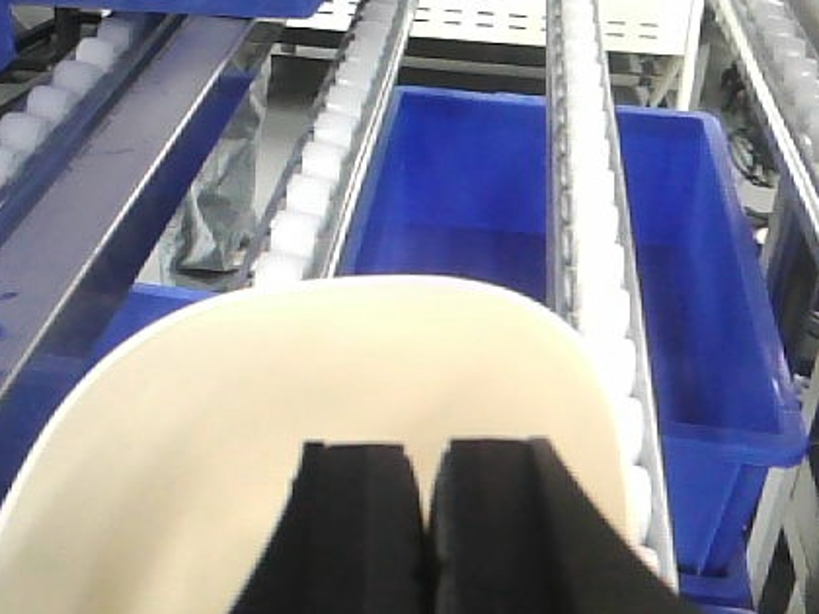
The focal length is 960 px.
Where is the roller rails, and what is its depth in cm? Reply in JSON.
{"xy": [582, 102], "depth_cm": 57.7}
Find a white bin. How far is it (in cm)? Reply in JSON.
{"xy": [190, 533], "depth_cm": 22.8}
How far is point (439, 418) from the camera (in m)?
0.24
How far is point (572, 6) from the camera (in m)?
0.74
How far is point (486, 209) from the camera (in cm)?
123.7
